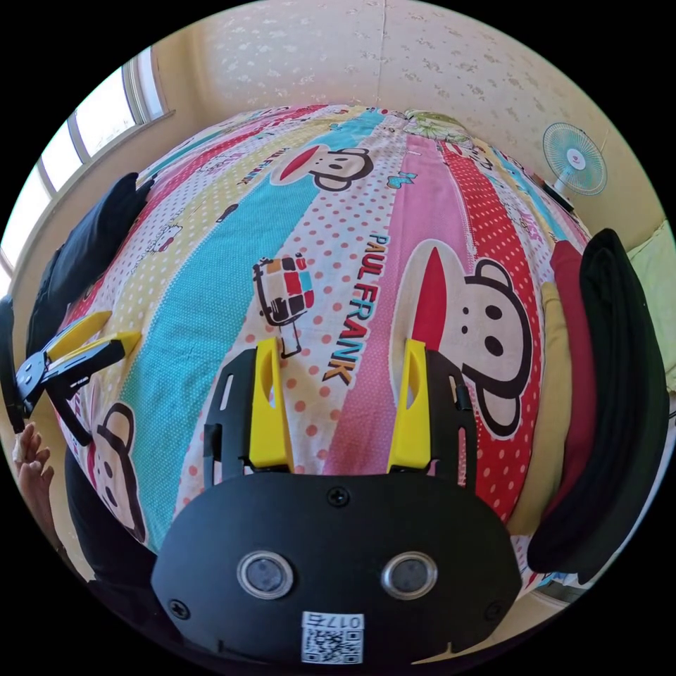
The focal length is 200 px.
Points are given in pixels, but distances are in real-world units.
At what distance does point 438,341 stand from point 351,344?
0.340 feet

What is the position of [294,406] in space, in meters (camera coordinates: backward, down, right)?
(-0.195, 0.062, -0.046)

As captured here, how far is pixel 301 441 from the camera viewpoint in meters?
0.183

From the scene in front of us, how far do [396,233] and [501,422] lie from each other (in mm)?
310

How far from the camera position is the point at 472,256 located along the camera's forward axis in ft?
0.869

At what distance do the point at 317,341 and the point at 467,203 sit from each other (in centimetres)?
45.3

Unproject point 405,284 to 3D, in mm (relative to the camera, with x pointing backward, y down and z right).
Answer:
(-249, -82, 88)

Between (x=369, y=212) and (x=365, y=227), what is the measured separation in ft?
0.151

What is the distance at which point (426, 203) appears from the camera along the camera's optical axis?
1.033 ft

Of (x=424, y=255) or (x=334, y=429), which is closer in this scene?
(x=334, y=429)

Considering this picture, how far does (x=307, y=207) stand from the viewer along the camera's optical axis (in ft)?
0.998

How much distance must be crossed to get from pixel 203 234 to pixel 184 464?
0.365 metres

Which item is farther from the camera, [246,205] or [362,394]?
[246,205]

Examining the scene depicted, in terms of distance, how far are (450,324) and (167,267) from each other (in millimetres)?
451

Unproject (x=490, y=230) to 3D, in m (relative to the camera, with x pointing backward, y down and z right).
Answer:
(-0.292, -0.233, 0.306)

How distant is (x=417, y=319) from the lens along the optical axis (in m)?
0.230

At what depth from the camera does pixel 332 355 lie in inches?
8.53

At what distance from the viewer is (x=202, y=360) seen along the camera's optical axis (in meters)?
0.205

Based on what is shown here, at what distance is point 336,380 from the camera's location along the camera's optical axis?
206mm

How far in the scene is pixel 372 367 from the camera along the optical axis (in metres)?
0.211
